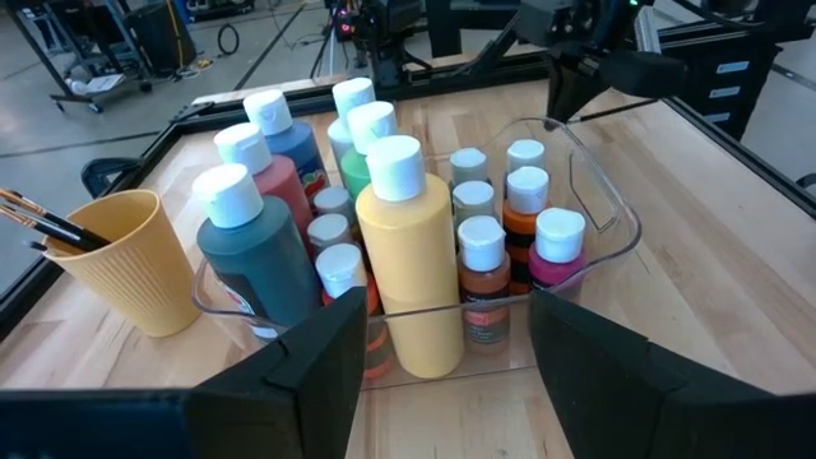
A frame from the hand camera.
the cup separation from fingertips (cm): 28.8
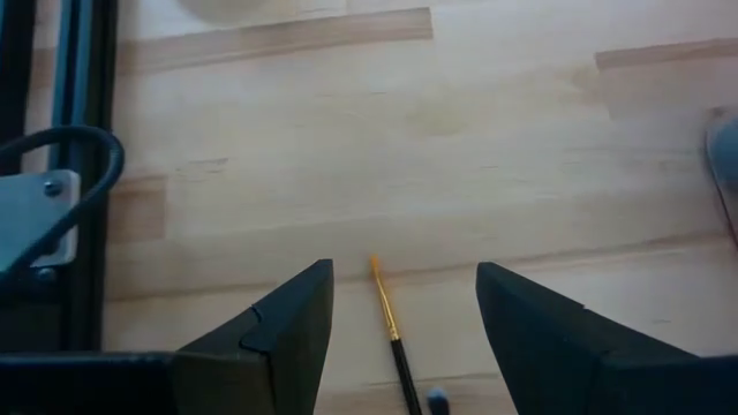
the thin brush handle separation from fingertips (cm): 10.1
